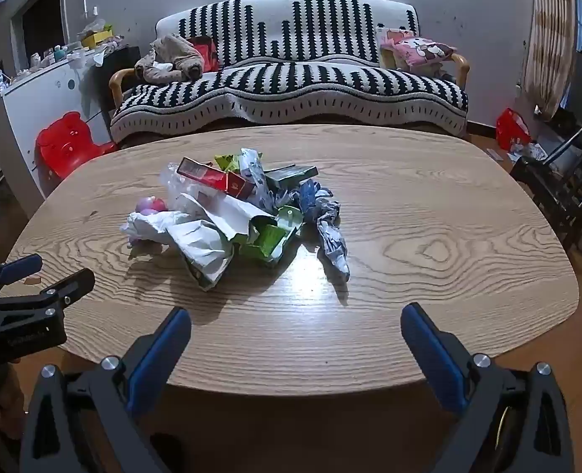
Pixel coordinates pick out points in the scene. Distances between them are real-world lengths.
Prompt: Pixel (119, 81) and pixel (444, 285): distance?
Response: around 1.413 m

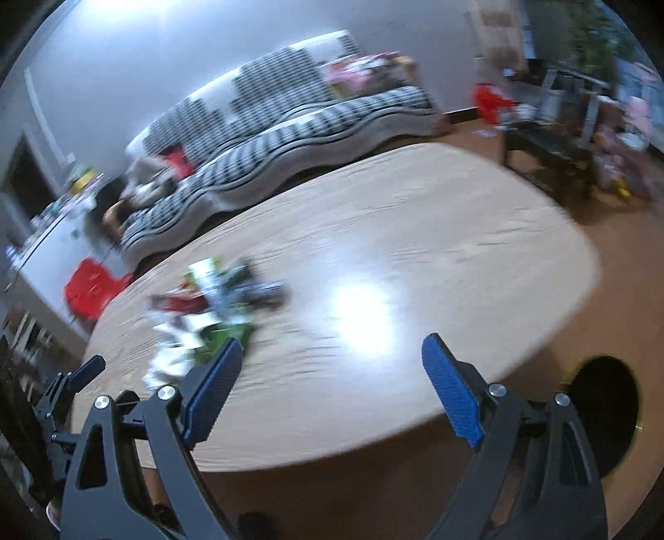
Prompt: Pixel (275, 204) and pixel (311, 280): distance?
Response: around 0.274 m

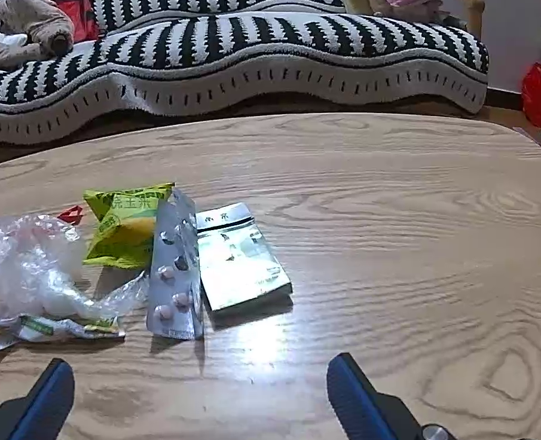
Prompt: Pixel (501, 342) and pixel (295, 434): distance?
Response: around 0.160 m

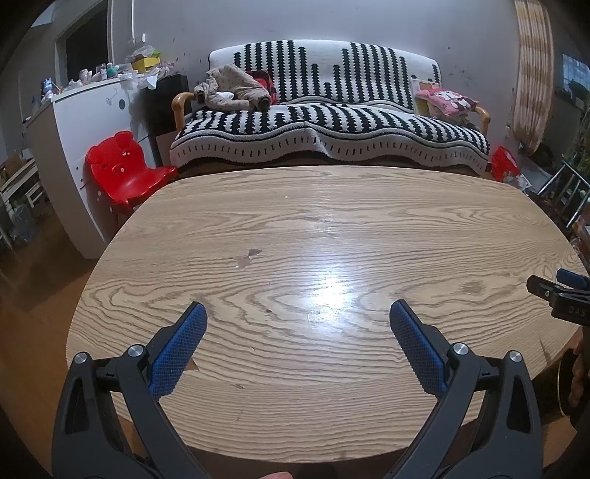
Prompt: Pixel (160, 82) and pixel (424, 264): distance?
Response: around 1.571 m

